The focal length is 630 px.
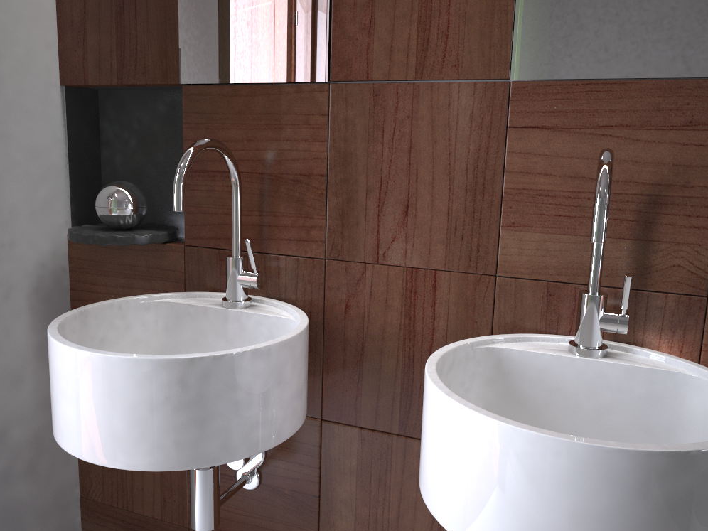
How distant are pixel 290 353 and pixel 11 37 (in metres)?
0.85

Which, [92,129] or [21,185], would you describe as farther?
[92,129]

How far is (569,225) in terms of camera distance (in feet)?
3.29

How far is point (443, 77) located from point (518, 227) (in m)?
0.28

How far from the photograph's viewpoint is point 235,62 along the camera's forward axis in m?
1.18

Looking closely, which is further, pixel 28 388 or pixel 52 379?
pixel 28 388

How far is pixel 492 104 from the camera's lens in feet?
3.35

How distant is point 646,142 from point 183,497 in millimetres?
1160

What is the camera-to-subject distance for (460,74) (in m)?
1.03

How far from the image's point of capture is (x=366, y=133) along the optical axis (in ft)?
3.64

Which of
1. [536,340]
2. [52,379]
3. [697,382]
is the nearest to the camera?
[697,382]

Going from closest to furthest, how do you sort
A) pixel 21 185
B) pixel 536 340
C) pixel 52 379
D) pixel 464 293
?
1. pixel 52 379
2. pixel 536 340
3. pixel 464 293
4. pixel 21 185

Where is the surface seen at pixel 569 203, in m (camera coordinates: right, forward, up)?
(0.34, 1.00, 0.10)

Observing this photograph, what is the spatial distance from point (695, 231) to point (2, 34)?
128 centimetres

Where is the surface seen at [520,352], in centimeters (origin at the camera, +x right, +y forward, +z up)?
(26, 98, -14)

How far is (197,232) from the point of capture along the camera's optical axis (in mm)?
1272

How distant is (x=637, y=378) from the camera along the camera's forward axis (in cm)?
92

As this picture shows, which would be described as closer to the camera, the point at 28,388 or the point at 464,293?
the point at 464,293

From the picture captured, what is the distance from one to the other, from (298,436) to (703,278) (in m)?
0.77

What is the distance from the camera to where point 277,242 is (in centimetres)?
121

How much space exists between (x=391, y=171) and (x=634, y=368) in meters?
0.50

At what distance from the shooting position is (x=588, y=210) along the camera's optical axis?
0.99 meters

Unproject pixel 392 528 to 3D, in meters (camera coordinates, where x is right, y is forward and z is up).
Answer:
(0.07, 1.21, -0.50)
